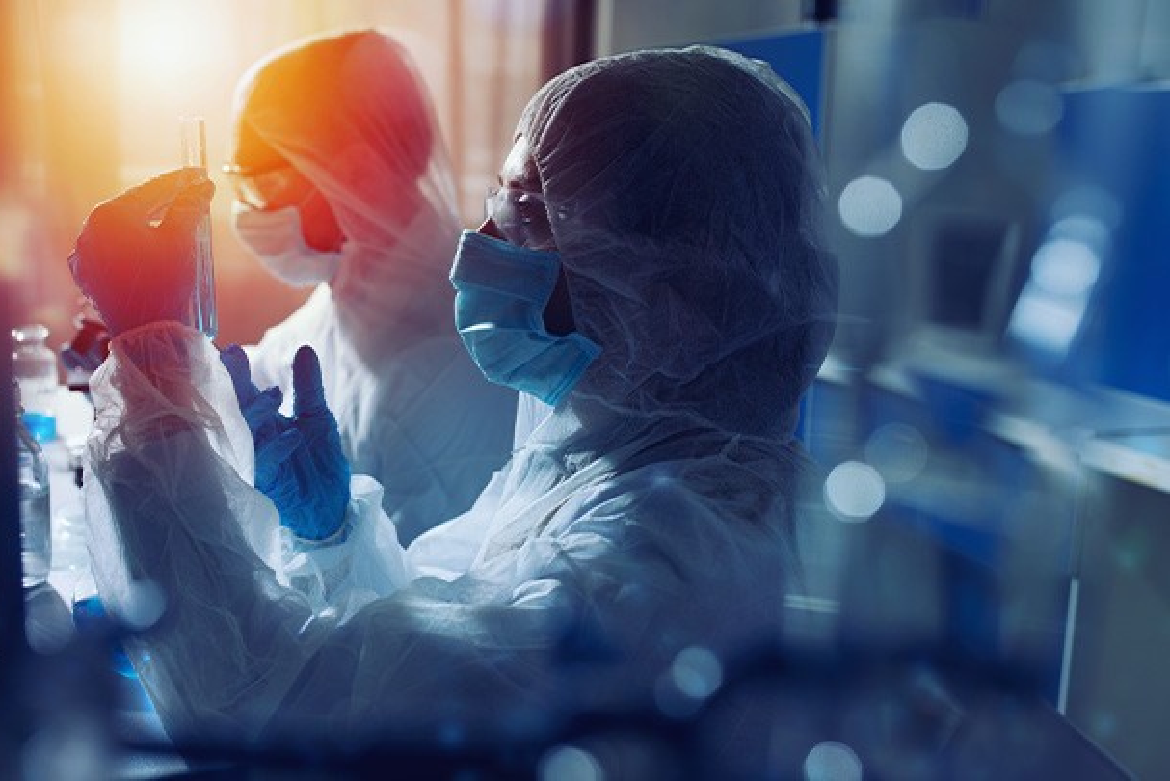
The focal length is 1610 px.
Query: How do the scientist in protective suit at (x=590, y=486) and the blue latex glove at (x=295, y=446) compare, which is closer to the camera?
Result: the scientist in protective suit
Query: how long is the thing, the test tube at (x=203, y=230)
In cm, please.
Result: 15.7 cm
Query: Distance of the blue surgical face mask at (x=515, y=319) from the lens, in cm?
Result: 103.6 cm
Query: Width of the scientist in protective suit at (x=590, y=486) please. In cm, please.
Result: 49.1 cm
